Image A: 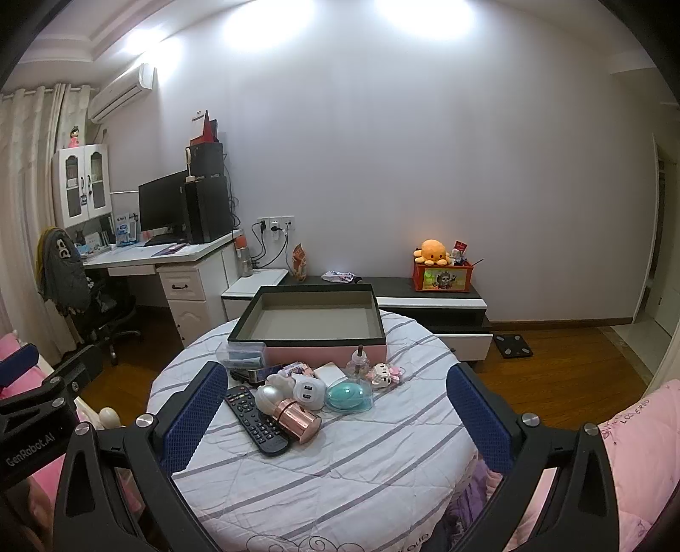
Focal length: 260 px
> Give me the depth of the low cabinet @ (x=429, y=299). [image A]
About 1.323 metres.
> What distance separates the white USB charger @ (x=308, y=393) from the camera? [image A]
About 0.339 metres.
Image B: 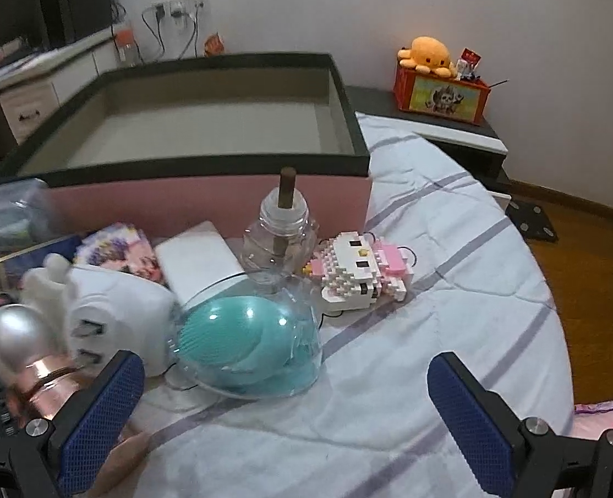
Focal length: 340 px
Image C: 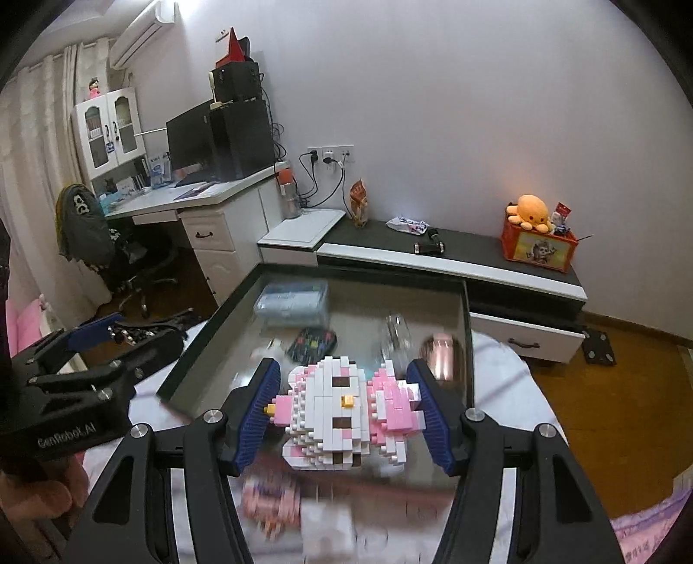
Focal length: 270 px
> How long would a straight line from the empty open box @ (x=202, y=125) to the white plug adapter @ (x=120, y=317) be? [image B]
About 0.248 metres.
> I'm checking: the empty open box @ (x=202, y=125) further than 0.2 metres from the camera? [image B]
Yes.
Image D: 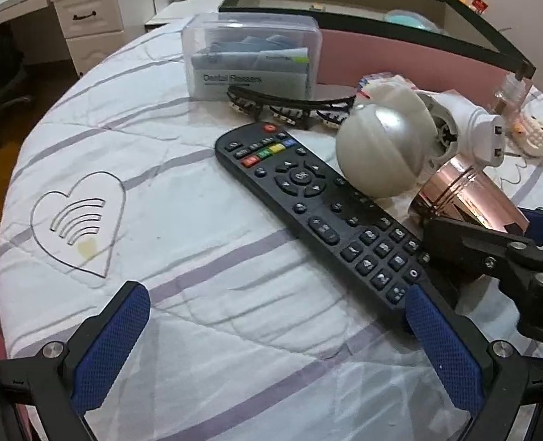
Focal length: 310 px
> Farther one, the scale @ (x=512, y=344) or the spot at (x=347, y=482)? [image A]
The scale @ (x=512, y=344).
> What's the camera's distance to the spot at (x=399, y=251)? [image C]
About 1.056 metres.
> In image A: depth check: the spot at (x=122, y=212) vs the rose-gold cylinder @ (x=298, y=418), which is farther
The spot at (x=122, y=212).
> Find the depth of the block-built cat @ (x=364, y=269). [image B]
About 0.173 metres.
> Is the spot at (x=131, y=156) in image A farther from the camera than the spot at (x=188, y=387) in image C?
Yes.
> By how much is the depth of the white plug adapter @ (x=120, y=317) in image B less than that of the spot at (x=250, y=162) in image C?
0.963 metres.
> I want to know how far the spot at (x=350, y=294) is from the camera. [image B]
About 0.171 metres.
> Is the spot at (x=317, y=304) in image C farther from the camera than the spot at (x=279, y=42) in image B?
No.
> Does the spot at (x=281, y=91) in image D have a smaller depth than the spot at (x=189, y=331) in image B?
No.
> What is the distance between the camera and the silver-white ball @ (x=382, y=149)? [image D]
About 0.128 metres.
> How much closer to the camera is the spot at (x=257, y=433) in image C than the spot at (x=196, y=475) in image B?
0.037 metres.
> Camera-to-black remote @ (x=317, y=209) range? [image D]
About 0.142 metres.
